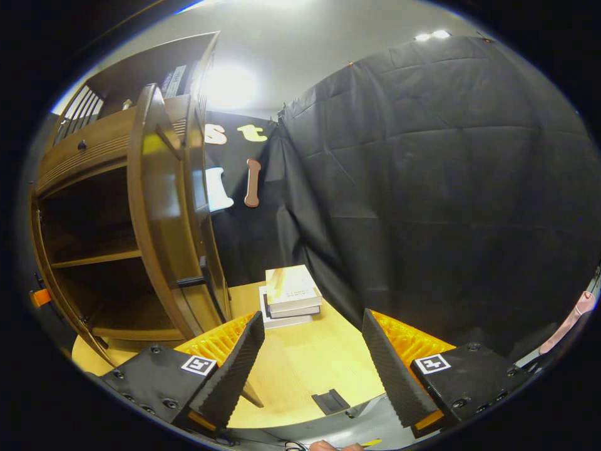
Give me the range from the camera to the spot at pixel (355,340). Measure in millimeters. approximately 465 mm
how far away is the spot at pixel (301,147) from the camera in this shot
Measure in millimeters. approximately 1259 mm
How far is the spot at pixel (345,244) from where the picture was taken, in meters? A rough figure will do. approximately 0.99 m
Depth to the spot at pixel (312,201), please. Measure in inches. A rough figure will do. approximately 49 in
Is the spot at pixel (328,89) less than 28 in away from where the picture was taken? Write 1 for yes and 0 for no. 0
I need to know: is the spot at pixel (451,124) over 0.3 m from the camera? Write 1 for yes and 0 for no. 1
